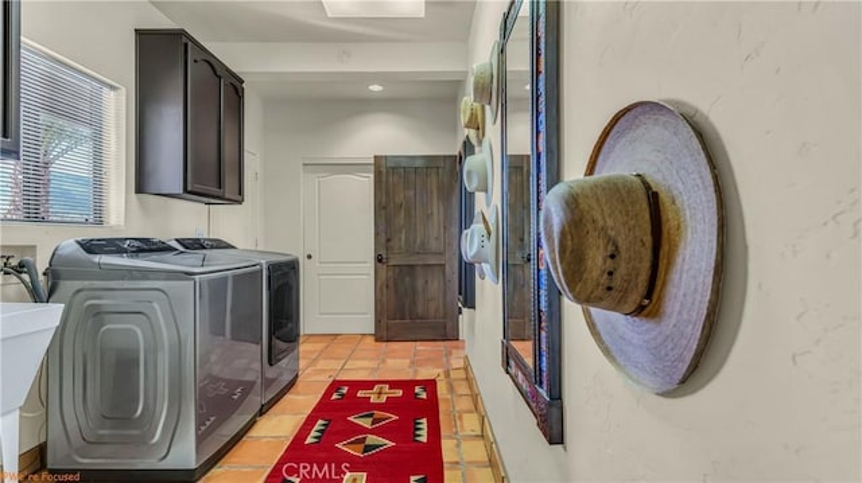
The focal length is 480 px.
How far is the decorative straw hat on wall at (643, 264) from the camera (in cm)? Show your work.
Edge pixels: (649, 100), (651, 392)
Actual size: about 37.2 cm
Apparent size = sqrt((651 - 649)^2 + (392 - 100)^2) = 292 px
Depth = focal length * actual size / apparent size = 480 * 37.2 / 292 = 61.2 cm
